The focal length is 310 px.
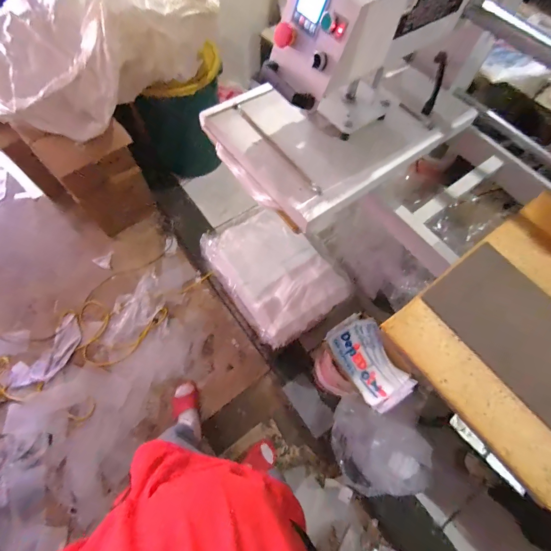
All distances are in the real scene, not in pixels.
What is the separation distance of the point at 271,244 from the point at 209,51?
937 mm

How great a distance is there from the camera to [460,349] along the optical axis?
62.2cm

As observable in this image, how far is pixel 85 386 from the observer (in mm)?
1417

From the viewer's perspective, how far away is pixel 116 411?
1382 mm

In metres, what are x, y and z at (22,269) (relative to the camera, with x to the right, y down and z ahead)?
(-1.383, -0.032, 1.694)

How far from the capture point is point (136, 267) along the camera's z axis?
1700mm

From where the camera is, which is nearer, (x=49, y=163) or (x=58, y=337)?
(x=49, y=163)

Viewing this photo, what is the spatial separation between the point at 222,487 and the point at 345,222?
1.169 metres

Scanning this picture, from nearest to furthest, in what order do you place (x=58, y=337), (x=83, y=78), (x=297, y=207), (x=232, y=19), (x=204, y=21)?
(x=297, y=207) → (x=83, y=78) → (x=204, y=21) → (x=58, y=337) → (x=232, y=19)

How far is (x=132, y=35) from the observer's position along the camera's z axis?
1.148m

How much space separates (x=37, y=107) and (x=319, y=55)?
104.9 centimetres

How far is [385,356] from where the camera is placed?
987mm

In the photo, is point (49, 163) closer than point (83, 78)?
No

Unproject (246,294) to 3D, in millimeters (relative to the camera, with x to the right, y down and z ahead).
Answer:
(-100, 65, 1073)

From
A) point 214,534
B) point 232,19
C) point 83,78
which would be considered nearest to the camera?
point 214,534

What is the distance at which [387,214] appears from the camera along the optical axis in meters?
1.245

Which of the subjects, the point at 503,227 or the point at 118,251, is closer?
the point at 503,227

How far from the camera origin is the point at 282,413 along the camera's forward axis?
1379 mm

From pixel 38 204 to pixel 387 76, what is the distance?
1.968 meters

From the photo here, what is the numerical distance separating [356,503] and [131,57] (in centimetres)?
199.6

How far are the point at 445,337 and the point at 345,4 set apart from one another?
630 millimetres

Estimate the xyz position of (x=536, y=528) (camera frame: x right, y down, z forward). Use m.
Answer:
(0.842, 0.817, 0.998)

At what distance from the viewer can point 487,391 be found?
58.3 cm
